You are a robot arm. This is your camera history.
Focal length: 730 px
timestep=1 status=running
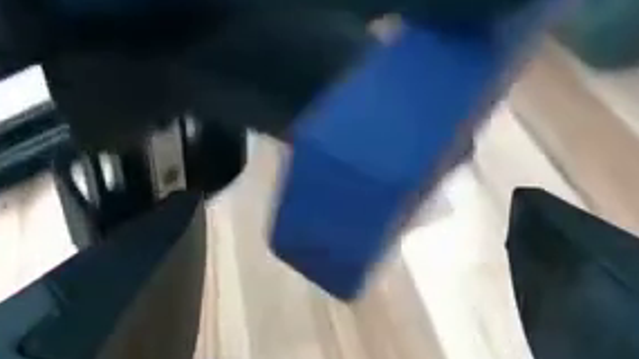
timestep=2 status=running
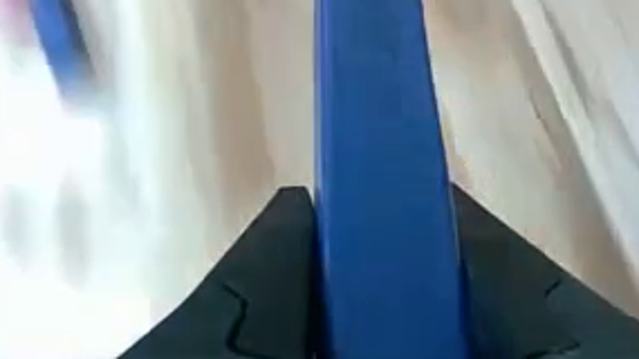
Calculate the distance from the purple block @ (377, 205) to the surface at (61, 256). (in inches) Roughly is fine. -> 15
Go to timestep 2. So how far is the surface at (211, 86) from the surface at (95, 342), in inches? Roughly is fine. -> 6
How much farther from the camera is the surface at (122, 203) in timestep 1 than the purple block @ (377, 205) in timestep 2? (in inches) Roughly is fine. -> 3
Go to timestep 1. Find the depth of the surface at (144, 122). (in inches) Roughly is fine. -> 6
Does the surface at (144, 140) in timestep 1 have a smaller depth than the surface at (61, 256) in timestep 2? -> yes
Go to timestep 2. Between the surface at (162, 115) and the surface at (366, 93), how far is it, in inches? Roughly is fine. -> 13
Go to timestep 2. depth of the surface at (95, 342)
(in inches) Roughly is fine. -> 15
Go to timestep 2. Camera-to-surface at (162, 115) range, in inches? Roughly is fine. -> 16
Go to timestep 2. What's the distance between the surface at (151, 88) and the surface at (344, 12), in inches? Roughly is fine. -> 13
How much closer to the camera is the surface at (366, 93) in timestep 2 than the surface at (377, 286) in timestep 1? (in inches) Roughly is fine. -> 11
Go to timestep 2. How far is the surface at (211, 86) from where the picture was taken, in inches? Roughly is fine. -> 16
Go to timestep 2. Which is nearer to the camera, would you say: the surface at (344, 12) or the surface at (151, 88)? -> surface at (344, 12)
